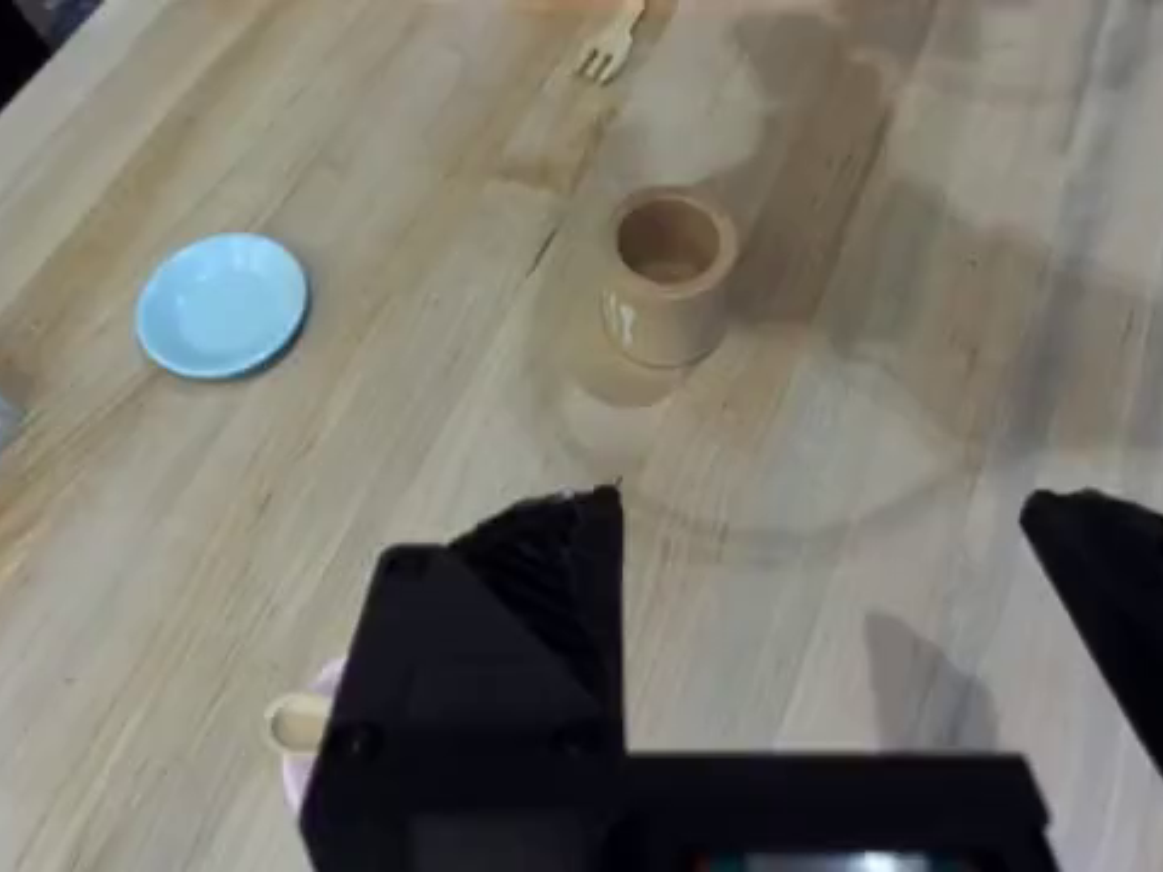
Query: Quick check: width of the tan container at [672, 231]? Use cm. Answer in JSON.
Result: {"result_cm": 4.6}
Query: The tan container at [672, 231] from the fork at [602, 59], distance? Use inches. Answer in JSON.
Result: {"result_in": 6.1}
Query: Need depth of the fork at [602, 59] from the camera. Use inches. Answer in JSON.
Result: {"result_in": 19.0}
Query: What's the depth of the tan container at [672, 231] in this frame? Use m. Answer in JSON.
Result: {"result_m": 0.386}
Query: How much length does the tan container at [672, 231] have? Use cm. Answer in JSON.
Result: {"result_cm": 7.8}
